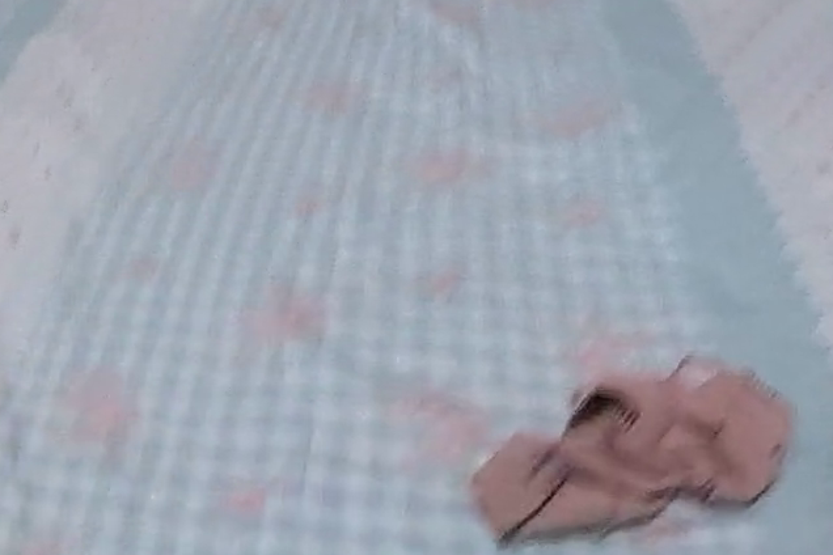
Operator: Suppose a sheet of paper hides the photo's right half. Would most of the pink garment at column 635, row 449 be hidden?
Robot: yes
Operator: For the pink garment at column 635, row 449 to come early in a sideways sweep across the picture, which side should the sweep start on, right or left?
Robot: right
